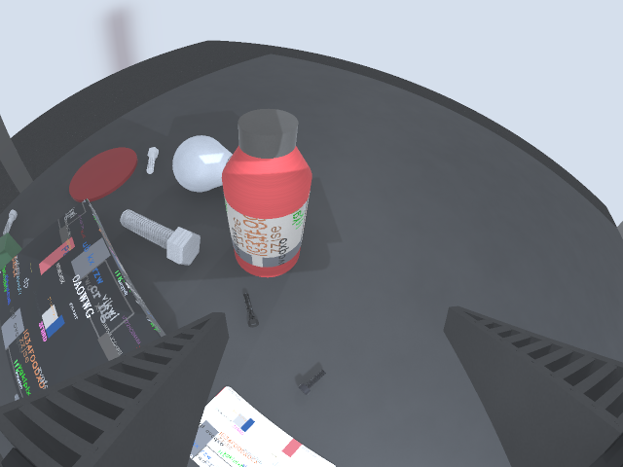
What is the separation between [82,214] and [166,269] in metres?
0.101

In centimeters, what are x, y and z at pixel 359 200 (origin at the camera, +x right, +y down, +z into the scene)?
(4.8, -3.2, 25.2)

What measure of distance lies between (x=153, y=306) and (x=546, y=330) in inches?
14.35

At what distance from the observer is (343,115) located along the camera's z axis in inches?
14.74

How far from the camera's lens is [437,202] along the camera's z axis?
27.0cm

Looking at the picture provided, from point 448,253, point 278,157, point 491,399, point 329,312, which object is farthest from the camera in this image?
point 448,253

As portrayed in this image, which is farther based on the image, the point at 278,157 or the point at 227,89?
the point at 227,89

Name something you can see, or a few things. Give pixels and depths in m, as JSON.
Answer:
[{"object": "bottle", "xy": [267, 193], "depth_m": 0.127}, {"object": "bulb", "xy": [200, 163], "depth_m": 0.196}, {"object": "card", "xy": [245, 438], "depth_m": 0.115}, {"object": "box", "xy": [69, 305], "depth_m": 0.118}, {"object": "bolt", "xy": [311, 382], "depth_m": 0.140}]

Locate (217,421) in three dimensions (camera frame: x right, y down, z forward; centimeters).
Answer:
(-5.6, 11.2, 11.9)

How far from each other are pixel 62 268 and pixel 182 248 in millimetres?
107

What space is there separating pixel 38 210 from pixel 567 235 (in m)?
0.771

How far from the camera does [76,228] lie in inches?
6.10

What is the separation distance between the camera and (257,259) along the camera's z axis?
168 millimetres

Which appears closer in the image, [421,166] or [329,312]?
[329,312]

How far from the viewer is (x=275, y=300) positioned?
17.7 centimetres

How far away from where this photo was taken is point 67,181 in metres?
0.221

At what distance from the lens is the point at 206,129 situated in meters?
0.306

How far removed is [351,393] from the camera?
0.465 feet
